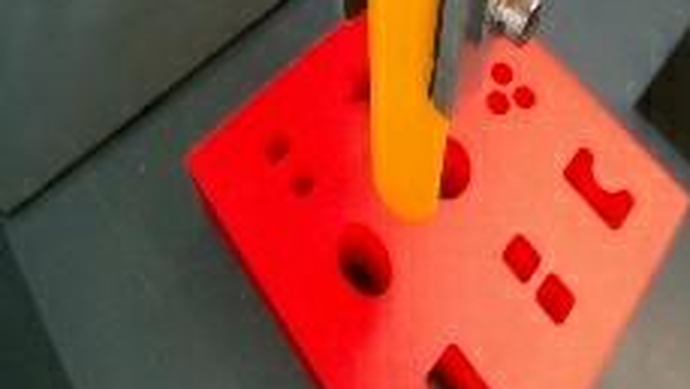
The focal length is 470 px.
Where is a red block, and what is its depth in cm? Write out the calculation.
Pixel: (459, 351)
Edge pixels: (311, 369), (606, 116)
Size in pixels = sqrt((606 - 311)**2 + (369 - 116)**2) = 389 px
Actual size ~ 23.0 cm
Depth = focal length * actual size / size in pixels = 470 * 23.0 / 389 = 27.8 cm
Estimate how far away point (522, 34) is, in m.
0.11
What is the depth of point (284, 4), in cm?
40.4
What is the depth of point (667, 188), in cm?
30.6
